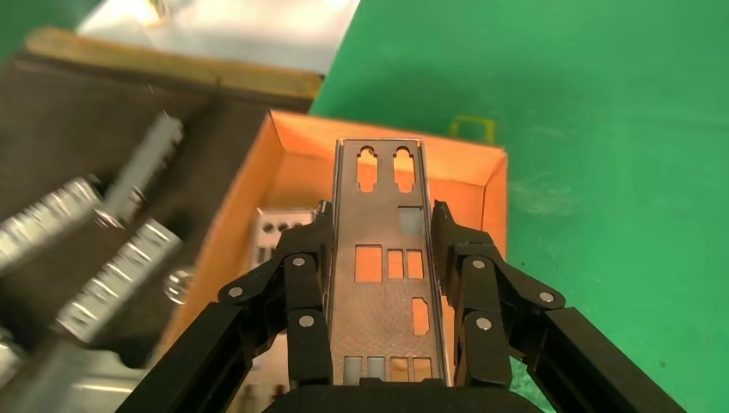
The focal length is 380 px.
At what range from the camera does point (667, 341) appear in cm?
25.0

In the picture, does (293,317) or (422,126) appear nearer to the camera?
(293,317)

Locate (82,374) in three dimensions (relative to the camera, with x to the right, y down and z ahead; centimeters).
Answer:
(-19.4, 11.3, 25.5)

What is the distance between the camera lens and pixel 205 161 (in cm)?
34.8

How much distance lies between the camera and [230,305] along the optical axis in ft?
0.335

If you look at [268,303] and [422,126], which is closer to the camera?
[268,303]

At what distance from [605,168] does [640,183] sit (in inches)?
1.12

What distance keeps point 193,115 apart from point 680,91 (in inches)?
18.50

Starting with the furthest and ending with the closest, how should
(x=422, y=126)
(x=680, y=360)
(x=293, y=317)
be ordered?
(x=422, y=126) → (x=680, y=360) → (x=293, y=317)

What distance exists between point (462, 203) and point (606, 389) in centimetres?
21.8

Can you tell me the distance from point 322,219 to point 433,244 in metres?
0.046

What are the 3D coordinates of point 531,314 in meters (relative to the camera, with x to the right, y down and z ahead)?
(0.047, 0.029, 0.106)

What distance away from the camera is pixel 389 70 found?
373mm

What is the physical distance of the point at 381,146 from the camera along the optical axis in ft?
0.608

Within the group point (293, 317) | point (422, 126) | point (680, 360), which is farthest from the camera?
point (422, 126)

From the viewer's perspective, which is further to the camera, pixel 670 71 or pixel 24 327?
pixel 670 71

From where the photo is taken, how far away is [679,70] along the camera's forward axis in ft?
1.184

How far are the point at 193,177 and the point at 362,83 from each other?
0.182 metres

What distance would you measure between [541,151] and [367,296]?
0.820ft

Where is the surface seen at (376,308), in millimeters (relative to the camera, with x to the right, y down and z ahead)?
(4, 37, 140)

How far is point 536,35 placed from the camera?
0.387 m

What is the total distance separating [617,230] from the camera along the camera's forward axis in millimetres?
287

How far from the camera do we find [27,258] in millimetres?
301
